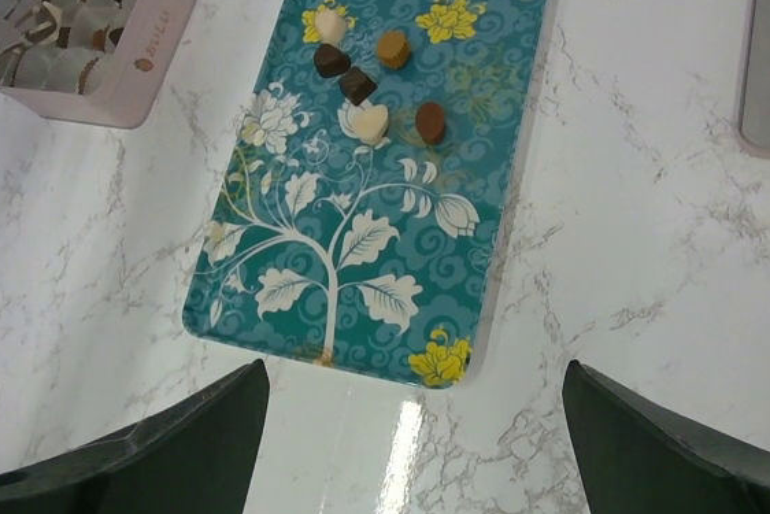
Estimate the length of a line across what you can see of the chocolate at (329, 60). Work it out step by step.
Real span ~ 3.3 cm
Edge pixels: (314, 60), (350, 60)
Apparent span = 350 - 314 = 36 px
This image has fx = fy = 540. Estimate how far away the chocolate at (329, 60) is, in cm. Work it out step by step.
Depth = focal length * real span / apparent span = 540 * 3.3 / 36 = 49.5 cm
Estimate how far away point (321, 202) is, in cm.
47.2
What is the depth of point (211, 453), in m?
0.111
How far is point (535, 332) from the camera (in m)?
0.391
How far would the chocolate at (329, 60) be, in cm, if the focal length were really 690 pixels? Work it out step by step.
Depth = focal length * real span / apparent span = 690 * 3.3 / 36 = 63.2 cm
